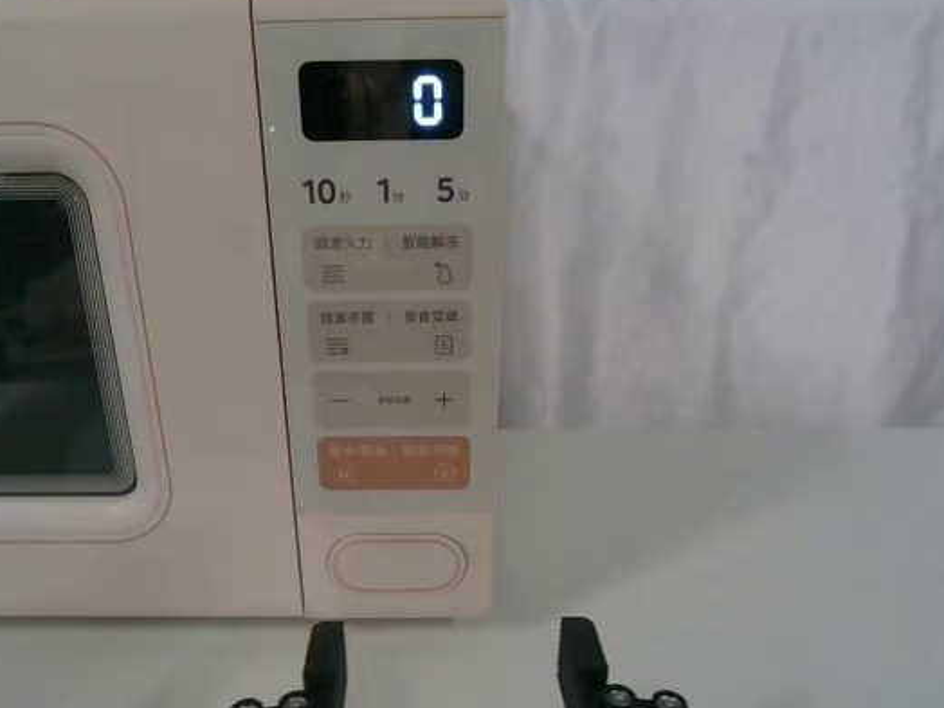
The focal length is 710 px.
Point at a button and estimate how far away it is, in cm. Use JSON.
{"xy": [397, 564], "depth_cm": 29.1}
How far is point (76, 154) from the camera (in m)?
0.233
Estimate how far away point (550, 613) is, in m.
0.330
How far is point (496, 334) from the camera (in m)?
0.253
